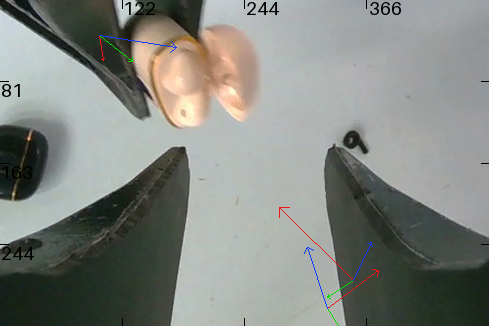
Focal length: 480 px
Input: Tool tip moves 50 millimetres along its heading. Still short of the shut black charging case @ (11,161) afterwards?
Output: yep
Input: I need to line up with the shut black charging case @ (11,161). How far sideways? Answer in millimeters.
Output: 174 millimetres left
